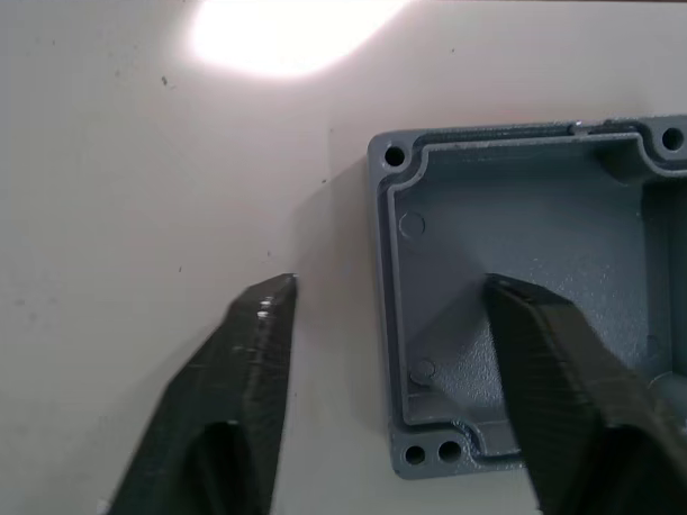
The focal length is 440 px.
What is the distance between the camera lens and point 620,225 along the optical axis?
0.353 feet

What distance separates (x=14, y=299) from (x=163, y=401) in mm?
71

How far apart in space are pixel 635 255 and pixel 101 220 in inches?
5.21

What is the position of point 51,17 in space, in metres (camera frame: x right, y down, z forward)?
(-0.071, -0.058, 0.105)

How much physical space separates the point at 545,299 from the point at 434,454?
0.134 feet

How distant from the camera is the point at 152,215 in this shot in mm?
107

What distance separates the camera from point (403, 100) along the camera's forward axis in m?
0.107

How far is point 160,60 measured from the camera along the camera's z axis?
0.348ft

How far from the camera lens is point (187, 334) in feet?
0.352

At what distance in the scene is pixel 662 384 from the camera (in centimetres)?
10.0

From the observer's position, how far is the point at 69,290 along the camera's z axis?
0.351ft

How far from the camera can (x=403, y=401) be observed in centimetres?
9.4

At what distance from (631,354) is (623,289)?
1.6 centimetres

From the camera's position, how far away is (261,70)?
0.350 ft

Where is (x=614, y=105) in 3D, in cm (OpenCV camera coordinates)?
(6.8, -3.8, 10.8)

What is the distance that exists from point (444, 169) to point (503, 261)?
0.027 m

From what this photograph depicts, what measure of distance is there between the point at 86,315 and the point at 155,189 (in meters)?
0.035

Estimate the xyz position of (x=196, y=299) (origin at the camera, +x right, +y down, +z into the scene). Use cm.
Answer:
(-3.6, 1.0, 10.7)
